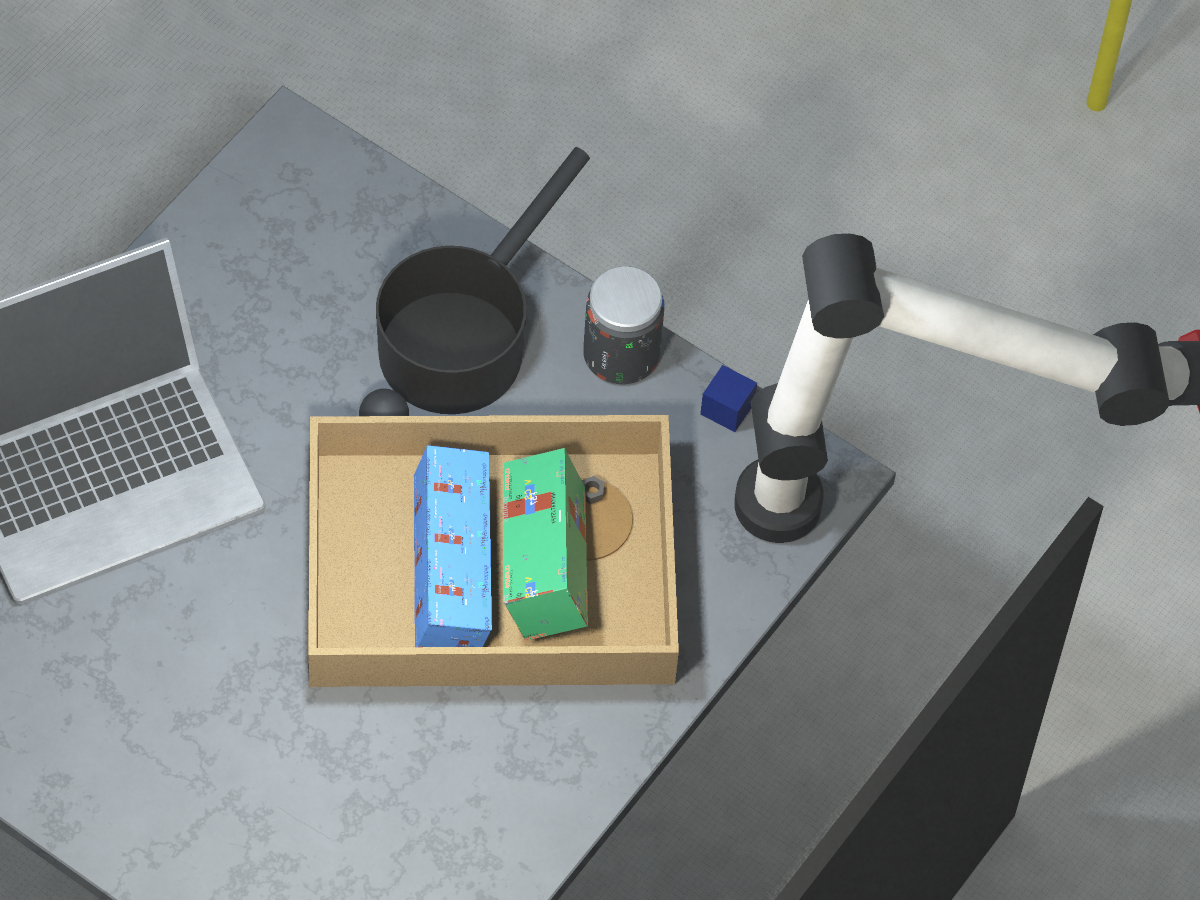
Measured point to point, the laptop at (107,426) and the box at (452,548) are 0.44 m apart.
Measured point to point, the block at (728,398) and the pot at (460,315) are 0.33 m apart.
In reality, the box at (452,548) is 0.08 m wide.
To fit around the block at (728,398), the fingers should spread 0.05 m.
